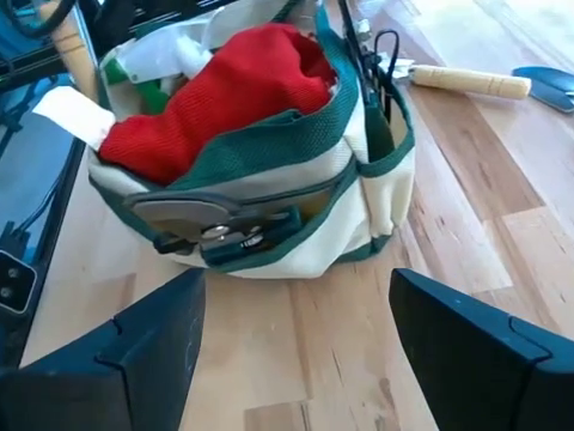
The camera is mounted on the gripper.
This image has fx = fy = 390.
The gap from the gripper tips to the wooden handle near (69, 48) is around 206 millimeters.
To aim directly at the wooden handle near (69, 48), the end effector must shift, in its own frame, up.
